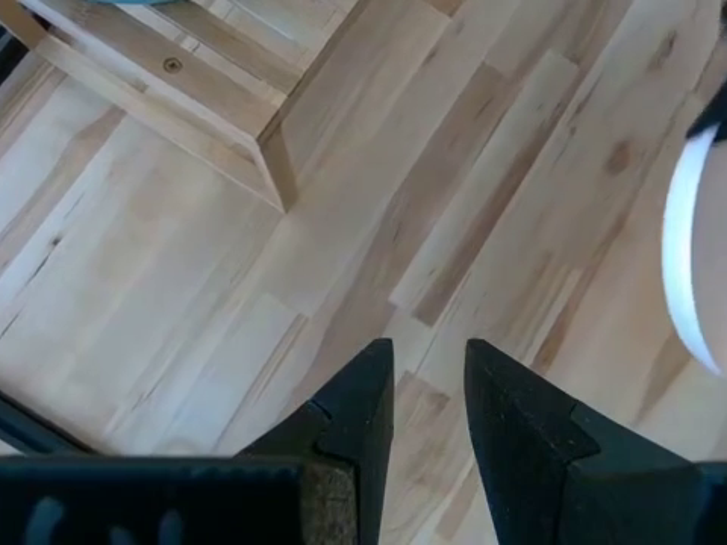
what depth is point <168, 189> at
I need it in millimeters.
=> 416 mm
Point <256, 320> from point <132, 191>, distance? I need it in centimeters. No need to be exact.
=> 15 cm
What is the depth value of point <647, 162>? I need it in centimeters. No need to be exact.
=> 44 cm
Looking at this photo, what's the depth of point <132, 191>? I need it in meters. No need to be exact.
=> 0.41 m
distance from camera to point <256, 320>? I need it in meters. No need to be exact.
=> 0.41 m
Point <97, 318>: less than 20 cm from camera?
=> No
